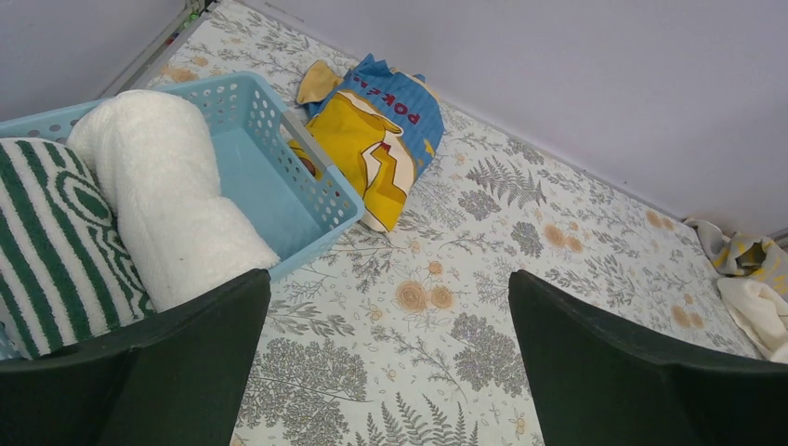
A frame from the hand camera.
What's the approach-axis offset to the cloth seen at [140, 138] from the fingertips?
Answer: 0.186 meters
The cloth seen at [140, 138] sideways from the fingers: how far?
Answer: Left: 0.210 meters
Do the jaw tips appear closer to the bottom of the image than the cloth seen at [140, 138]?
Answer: Yes
